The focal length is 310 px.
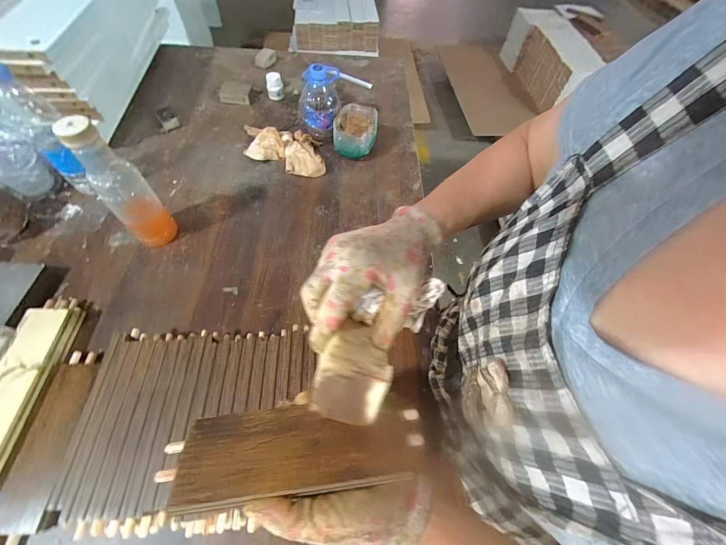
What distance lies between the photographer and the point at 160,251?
1.672 feet

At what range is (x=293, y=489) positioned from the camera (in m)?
0.220

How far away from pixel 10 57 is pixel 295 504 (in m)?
0.734

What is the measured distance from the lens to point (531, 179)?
323 mm

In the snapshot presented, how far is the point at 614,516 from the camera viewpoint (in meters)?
0.152

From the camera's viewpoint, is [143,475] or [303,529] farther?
[143,475]

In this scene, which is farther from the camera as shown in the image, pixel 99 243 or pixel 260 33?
pixel 260 33

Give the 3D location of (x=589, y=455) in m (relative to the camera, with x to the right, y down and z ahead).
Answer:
(0.118, 0.096, 0.160)

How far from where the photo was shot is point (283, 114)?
721mm

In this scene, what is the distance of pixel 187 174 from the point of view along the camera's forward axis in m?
0.596

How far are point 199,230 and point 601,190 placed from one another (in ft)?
1.824

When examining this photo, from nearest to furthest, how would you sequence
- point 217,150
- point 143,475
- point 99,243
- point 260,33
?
1. point 143,475
2. point 99,243
3. point 217,150
4. point 260,33

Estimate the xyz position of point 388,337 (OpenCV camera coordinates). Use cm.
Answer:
(2.0, 5.2, 24.5)

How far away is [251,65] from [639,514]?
1.015 m

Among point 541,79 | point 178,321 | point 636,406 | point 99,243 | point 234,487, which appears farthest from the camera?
point 541,79

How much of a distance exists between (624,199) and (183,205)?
0.628 meters

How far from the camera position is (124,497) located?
0.297 metres

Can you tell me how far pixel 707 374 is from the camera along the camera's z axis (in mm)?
131

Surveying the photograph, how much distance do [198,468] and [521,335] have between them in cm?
25.4

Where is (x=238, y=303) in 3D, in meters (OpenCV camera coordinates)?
(-0.192, 0.047, 0.472)

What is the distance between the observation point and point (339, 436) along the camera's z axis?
245 millimetres

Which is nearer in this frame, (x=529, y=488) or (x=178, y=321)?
(x=529, y=488)

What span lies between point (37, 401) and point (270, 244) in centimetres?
35.1
